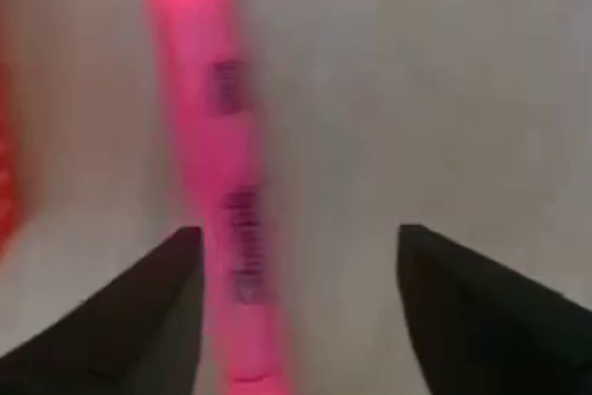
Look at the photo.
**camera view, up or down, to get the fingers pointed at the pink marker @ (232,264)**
Down from the camera's view.

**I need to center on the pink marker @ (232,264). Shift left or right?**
Confirmed: left.

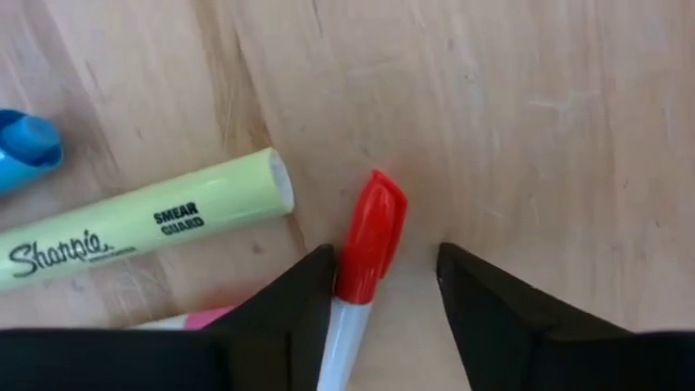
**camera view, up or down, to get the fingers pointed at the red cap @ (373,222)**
Up from the camera's view.

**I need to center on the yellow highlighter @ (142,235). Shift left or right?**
Confirmed: left.

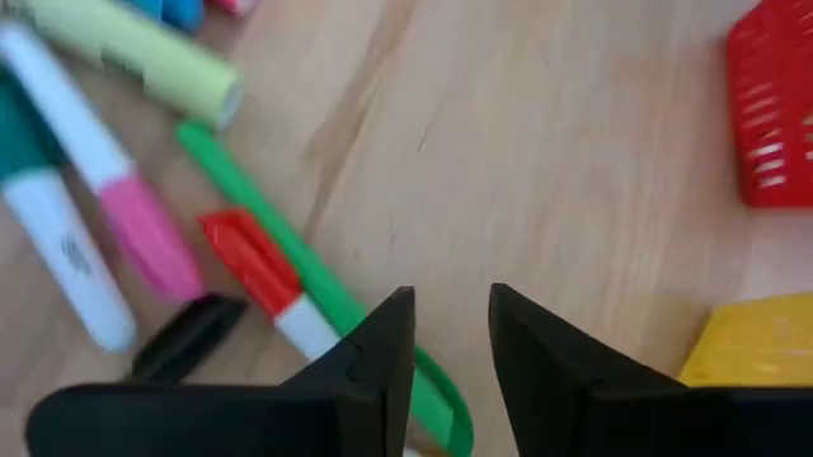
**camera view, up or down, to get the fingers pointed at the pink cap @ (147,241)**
Up from the camera's view.

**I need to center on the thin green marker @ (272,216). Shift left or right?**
Confirmed: left.

